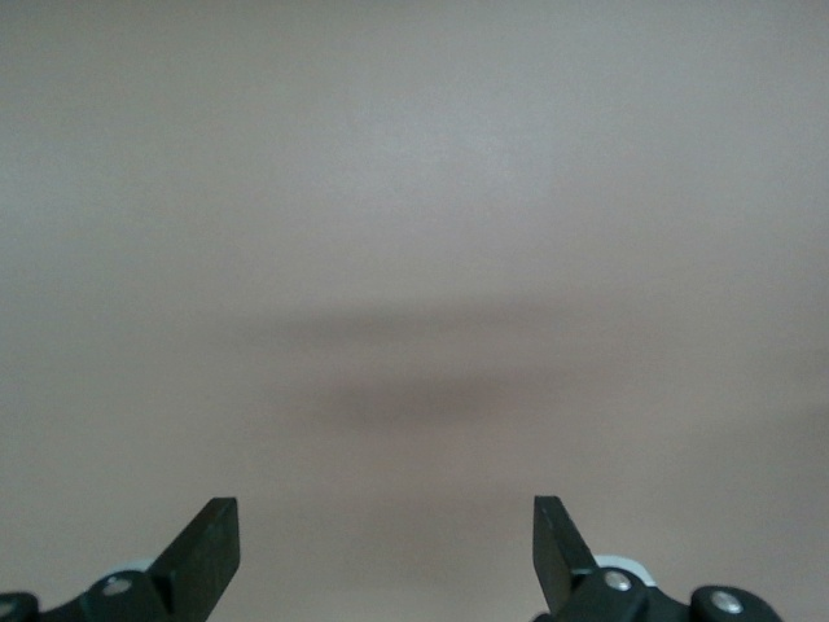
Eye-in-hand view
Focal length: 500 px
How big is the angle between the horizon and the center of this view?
80°
